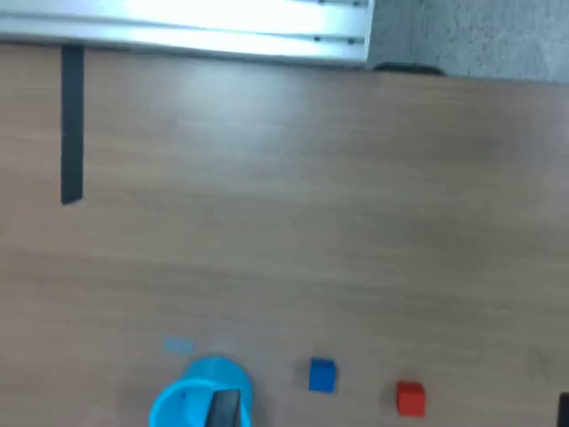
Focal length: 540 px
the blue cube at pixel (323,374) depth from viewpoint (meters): 0.558
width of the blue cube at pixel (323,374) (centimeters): 2.9
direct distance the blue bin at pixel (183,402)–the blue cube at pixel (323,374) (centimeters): 15.9
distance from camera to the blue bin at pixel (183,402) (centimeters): 59.6
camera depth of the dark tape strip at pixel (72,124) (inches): 22.2
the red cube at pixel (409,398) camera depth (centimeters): 55.4
